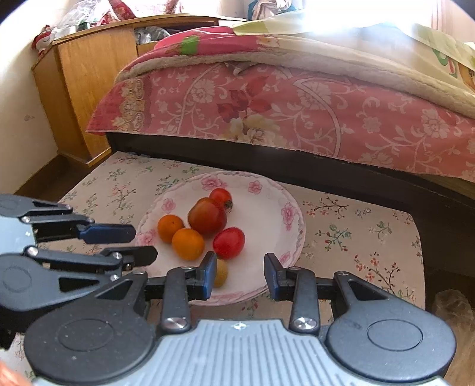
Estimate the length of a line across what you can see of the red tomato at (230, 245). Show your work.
Physical size ~ 2.9 cm
Endpoints: (221, 231), (237, 255)
Apparent size = sqrt((237 - 221)**2 + (255 - 231)**2) = 29 px
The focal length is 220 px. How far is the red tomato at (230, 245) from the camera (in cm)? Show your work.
Depth = focal length * physical size / apparent size = 220 * 2.9 / 29 = 22.0 cm
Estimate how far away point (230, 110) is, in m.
0.296
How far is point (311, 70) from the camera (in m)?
0.231
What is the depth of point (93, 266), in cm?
11.4
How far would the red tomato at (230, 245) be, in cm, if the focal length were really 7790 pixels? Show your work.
Depth = focal length * physical size / apparent size = 7790 * 2.9 / 29 = 779.0 cm
